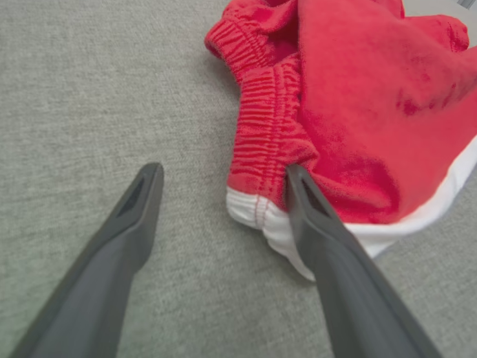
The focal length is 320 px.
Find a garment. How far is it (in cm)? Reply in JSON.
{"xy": [373, 95], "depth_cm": 12.5}
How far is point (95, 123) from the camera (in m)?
0.12
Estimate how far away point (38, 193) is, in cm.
10.3
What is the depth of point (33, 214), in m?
0.10
